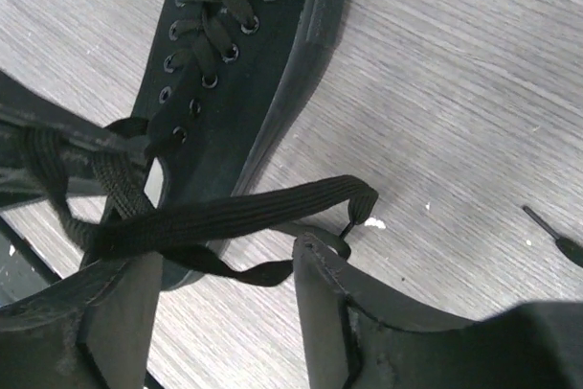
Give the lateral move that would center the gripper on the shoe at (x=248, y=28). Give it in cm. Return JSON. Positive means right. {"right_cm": 0.9}
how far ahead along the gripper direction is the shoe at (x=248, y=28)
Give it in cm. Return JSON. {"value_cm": 10.2}
